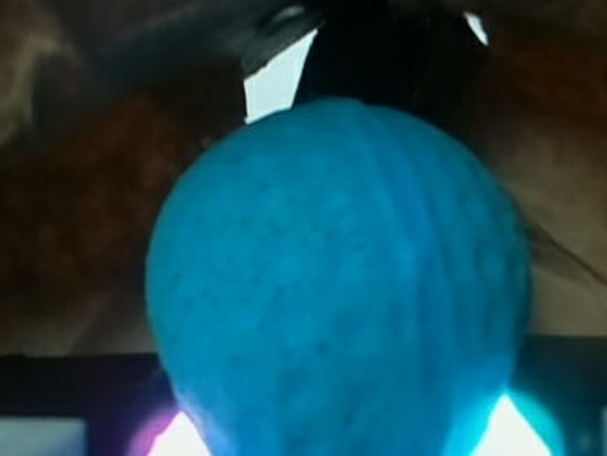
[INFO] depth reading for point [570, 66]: 71 millimetres
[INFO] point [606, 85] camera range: 69 millimetres
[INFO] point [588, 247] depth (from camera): 70 millimetres
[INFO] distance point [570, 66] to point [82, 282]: 77 millimetres
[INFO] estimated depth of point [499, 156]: 75 millimetres
